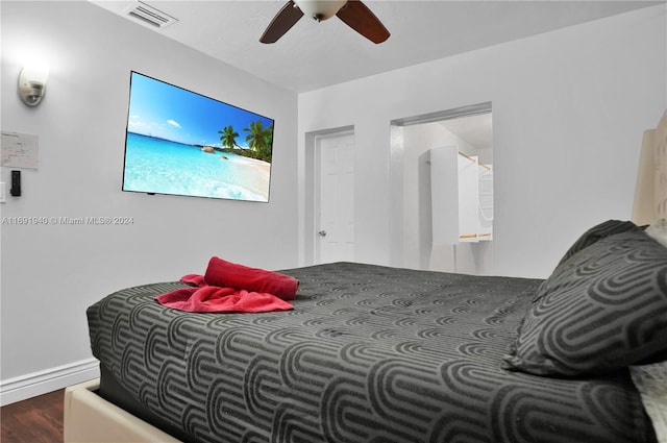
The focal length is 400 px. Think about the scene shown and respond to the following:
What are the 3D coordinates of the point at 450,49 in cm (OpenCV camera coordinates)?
(100, -147, 342)

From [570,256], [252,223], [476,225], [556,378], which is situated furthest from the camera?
[476,225]

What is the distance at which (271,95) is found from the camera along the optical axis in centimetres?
415

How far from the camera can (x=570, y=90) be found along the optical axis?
3025 mm

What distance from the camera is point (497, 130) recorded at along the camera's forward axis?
3.33 meters

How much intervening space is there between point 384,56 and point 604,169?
6.51 feet

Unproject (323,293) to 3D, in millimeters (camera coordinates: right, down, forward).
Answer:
(-42, 303, 1684)

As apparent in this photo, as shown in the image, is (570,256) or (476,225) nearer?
(570,256)

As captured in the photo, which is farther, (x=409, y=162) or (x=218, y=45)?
(x=409, y=162)

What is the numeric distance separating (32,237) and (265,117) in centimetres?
227

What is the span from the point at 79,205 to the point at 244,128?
1.58m

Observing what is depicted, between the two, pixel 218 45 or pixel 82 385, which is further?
pixel 218 45

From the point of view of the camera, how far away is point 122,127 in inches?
113

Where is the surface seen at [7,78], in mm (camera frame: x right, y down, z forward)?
(-1901, -833, 2330)

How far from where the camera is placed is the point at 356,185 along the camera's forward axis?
413 cm

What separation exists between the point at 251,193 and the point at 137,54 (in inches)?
57.3

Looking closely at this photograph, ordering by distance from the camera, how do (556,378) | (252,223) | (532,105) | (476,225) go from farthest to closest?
(476,225) > (252,223) > (532,105) > (556,378)

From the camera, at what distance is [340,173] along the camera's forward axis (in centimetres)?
452

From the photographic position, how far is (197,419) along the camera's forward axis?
107 centimetres

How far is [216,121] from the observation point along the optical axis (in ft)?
11.3

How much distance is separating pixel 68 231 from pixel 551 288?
2.76 m

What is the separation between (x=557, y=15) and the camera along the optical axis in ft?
9.43

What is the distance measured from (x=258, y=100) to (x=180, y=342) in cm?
325
